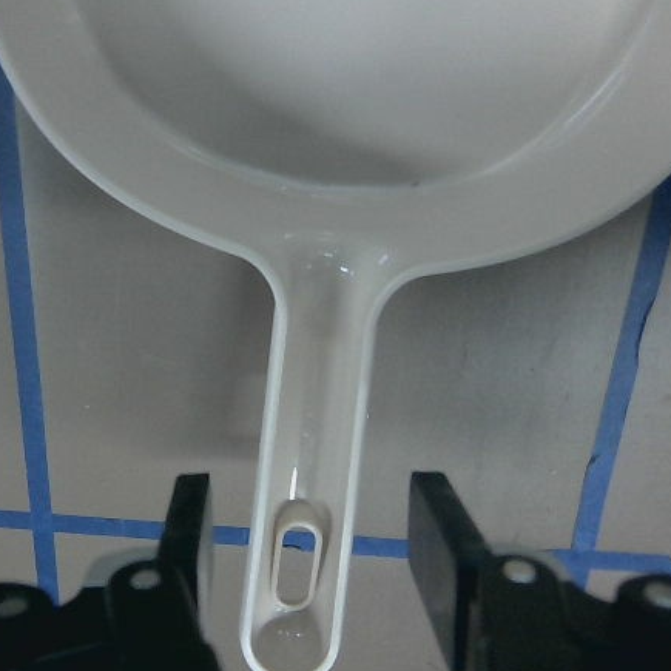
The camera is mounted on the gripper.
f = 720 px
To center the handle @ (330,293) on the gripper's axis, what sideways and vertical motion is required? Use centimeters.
0.7 centimeters right, then 3.8 centimeters up.
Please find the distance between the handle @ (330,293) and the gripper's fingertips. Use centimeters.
6.9 centimeters.
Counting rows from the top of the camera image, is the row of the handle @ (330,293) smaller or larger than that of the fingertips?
Smaller.
